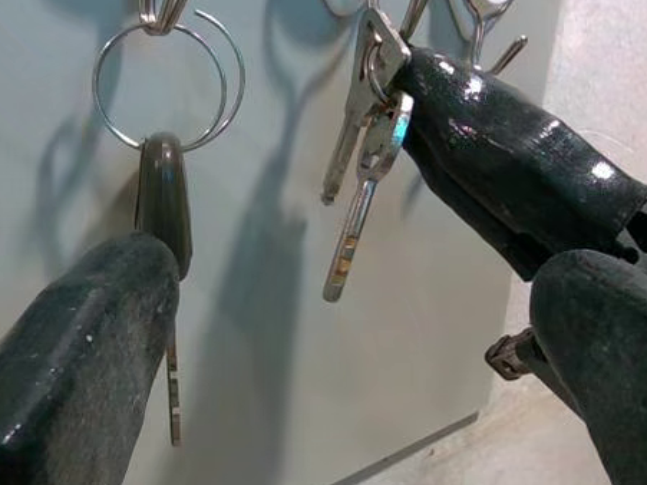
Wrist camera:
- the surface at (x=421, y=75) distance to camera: 149 mm
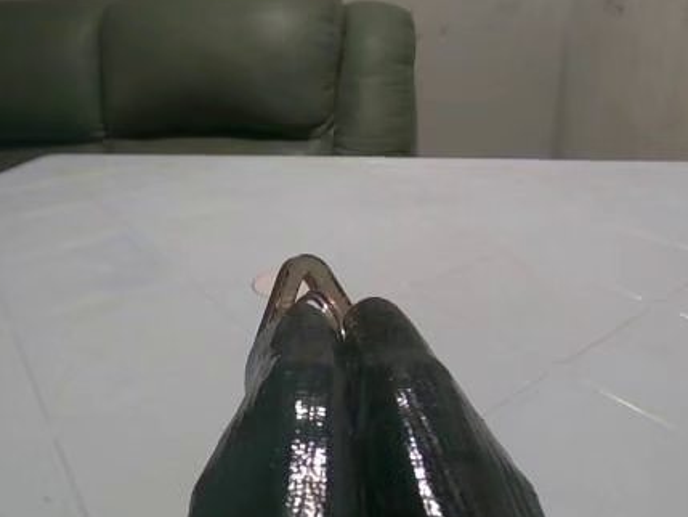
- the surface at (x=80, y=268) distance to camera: 416 mm
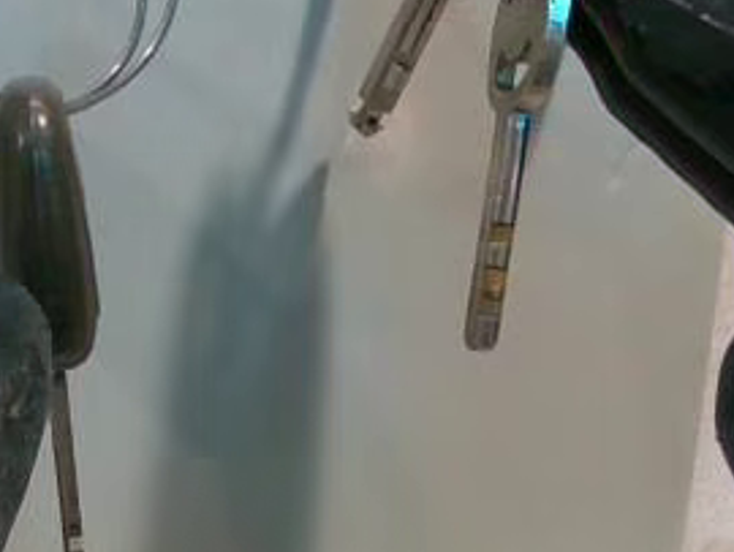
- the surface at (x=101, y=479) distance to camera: 171 mm
